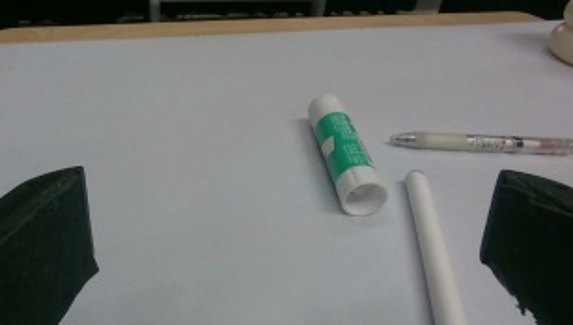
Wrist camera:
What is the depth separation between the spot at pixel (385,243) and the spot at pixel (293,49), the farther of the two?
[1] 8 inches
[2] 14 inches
1

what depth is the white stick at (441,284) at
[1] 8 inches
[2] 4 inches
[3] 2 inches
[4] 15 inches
1

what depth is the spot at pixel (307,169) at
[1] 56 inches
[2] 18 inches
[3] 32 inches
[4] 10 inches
4

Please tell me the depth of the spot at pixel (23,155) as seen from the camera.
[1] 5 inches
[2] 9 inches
2

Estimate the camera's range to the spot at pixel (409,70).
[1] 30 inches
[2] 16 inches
2

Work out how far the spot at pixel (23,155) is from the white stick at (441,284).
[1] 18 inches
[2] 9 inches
2

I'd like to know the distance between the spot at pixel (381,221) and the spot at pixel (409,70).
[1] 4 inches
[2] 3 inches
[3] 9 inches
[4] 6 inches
3

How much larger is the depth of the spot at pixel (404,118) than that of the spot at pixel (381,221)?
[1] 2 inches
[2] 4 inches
2

